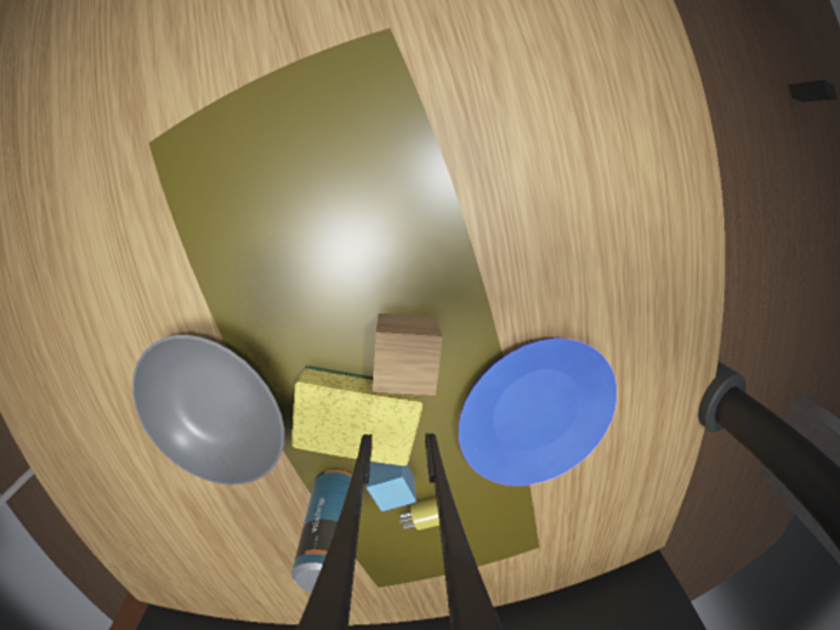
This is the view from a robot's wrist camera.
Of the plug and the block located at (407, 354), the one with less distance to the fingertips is the block.
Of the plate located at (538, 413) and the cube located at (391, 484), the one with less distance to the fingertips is the cube.
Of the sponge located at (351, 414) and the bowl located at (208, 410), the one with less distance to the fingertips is the sponge.
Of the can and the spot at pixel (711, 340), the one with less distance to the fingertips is the can.
